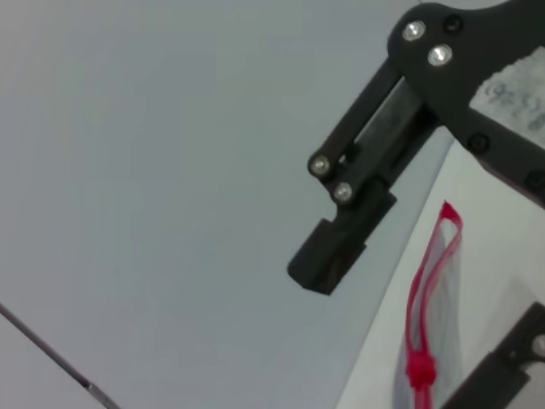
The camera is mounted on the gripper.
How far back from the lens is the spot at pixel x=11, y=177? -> 38.5 cm
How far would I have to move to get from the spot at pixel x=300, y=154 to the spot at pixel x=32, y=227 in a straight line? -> 21.6 cm
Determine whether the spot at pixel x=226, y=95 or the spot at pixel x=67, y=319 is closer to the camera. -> The spot at pixel x=67, y=319
